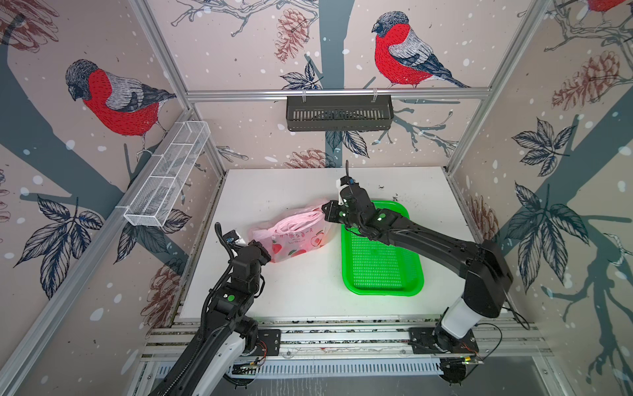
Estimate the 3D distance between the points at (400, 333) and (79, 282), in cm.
86.1
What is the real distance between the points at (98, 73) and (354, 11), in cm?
76.4
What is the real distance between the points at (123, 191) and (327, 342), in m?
0.756
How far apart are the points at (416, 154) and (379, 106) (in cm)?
41.3
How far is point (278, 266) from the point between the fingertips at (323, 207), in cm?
29.6
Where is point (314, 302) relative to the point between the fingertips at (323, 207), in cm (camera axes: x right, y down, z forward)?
-3.2, 32.9, 0.4
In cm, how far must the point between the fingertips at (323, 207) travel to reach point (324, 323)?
38.9
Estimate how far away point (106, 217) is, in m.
0.620
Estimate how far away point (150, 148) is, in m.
0.804
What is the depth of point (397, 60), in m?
0.904
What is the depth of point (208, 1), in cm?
76.3
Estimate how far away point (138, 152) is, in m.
0.754
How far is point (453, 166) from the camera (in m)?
1.250
